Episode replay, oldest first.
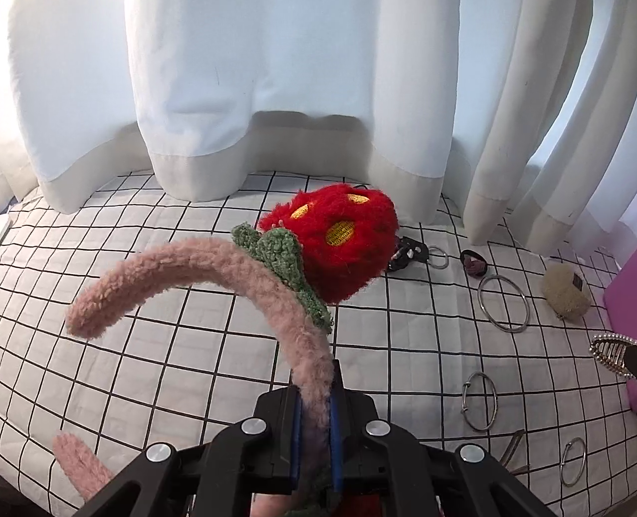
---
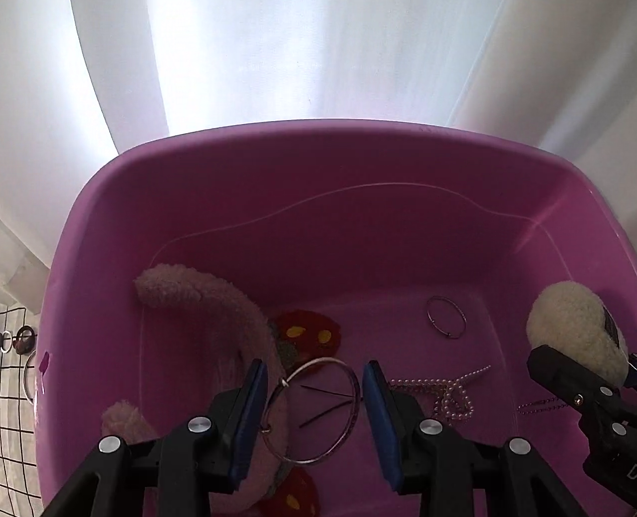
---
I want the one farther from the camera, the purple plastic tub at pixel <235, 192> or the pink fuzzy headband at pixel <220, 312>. The pink fuzzy headband is deeper.
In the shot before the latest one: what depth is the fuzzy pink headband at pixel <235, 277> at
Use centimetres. Looks like 11.2 centimeters.
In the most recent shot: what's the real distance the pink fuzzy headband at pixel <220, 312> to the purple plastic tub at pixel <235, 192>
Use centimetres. Roughly 8.2 centimeters in a straight line.
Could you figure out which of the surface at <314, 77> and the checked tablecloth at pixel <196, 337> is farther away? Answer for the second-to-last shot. It would be the surface at <314, 77>.
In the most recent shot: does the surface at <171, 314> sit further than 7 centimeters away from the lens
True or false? True.
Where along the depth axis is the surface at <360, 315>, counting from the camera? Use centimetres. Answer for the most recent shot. The depth is 28.6 centimeters.
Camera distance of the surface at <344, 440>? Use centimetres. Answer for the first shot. 7.0 centimeters or so.
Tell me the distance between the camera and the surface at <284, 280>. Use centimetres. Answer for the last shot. The depth is 24.1 centimeters.
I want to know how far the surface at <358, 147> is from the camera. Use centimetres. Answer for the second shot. I'd say 15.9 centimeters.
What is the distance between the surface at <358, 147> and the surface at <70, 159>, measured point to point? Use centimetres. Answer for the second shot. Best guess: 20.6 centimeters.
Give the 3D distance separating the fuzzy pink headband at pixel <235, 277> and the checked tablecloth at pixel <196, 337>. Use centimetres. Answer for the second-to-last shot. Somewhere around 16.2 centimeters.
